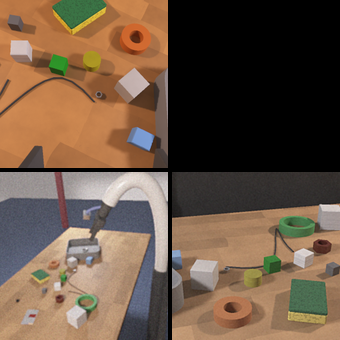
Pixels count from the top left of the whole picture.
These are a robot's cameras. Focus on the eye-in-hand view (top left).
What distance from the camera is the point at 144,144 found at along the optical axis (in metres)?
0.275

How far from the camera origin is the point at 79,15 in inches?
14.70

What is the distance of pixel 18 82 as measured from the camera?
13.71 inches

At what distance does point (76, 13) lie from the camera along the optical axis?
1.231 ft

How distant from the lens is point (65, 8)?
1.241 feet

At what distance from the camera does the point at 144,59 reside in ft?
1.214

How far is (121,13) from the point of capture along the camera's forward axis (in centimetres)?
41.0

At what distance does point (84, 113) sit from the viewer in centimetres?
32.7

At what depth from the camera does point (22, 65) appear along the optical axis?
361 mm
